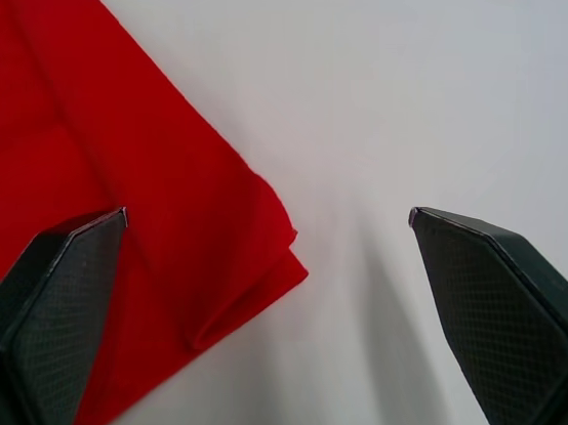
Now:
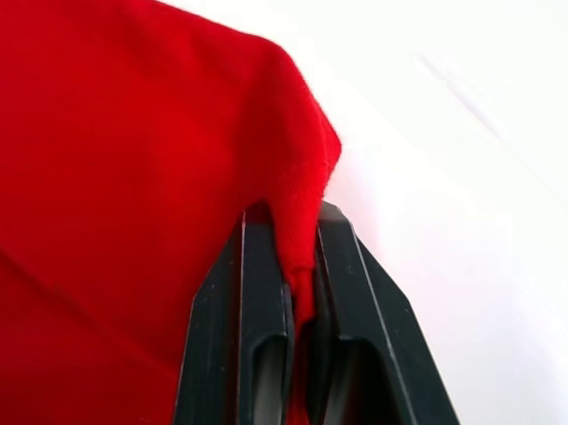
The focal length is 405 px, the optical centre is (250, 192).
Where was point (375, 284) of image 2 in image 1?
on the gripper
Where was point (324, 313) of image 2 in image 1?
on the gripper
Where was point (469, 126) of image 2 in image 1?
out of view
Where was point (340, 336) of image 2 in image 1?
on the gripper
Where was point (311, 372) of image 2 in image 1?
on the gripper
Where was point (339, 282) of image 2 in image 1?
on the gripper
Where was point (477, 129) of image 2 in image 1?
out of view
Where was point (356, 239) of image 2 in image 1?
on the gripper
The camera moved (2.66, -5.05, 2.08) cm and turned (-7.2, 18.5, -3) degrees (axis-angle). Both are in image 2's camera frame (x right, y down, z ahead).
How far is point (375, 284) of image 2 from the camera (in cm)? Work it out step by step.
Match in image 1: it moves with the camera, so can't triangulate
Depth ≈ 6.2 cm
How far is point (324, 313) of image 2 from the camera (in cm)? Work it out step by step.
Match in image 1: it moves with the camera, so can't triangulate
Depth ≈ 5.8 cm
